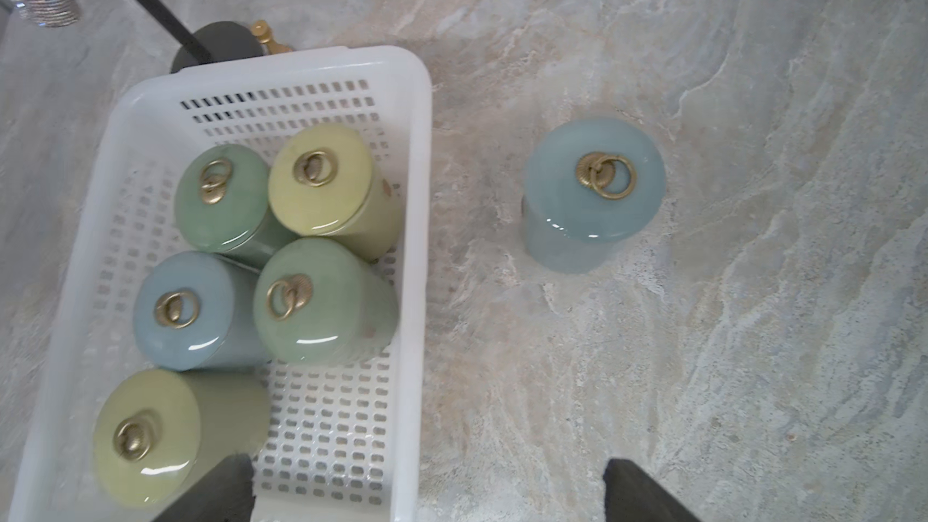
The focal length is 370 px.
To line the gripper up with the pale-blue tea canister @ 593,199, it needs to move 98 mm to the right.
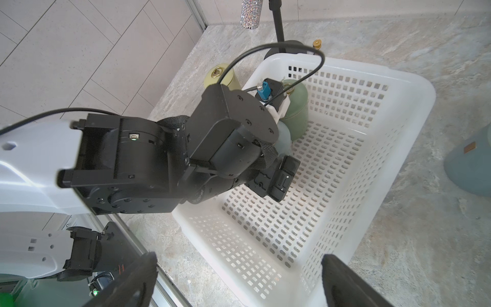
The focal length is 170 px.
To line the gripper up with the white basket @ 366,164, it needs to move 201 mm to the right.
